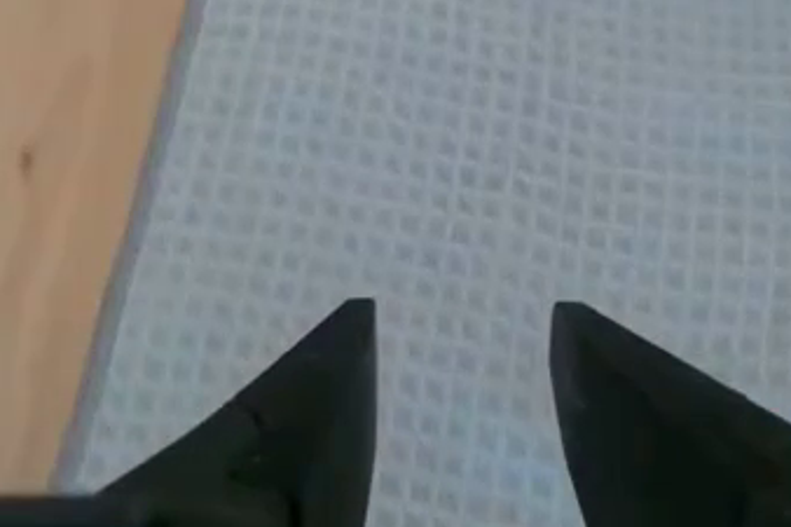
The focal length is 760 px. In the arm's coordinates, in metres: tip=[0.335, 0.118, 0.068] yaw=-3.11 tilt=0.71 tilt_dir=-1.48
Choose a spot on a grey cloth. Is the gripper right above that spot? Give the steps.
Grey cloth: pixel (553, 85)
Where the gripper would land: (468, 397)
Offset right in the image: about 0.025 m
Offset up in the image: about 0.081 m
Image right, in the arm's axes = (cos(yaw), sin(yaw)) = (cos(-3.11), sin(-3.11)) = (-1.000, -0.032)
Image up, in the arm's axes = (-sin(yaw), cos(yaw)) = (0.032, -1.000)
Move = offset right * image right + offset up * image up = 0.025 * (-1.000, -0.032) + 0.081 * (0.032, -1.000) = (-0.022, -0.082) m
Target = tip + move = (0.335, 0.118) + (-0.022, -0.082) = (0.313, 0.036) m
Distance to move = sqrt((-0.022)^2 + (-0.082)^2) = 0.085 m
Lined up (within 0.02 m)? 0.085 >= 0.02, so no
